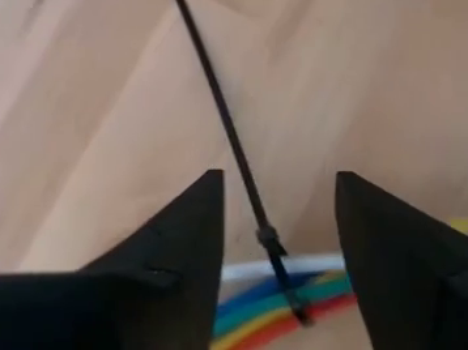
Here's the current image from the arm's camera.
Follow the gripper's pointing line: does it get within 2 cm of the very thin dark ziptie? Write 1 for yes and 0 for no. 0
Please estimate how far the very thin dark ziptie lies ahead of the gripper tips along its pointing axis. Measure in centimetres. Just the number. 3.3
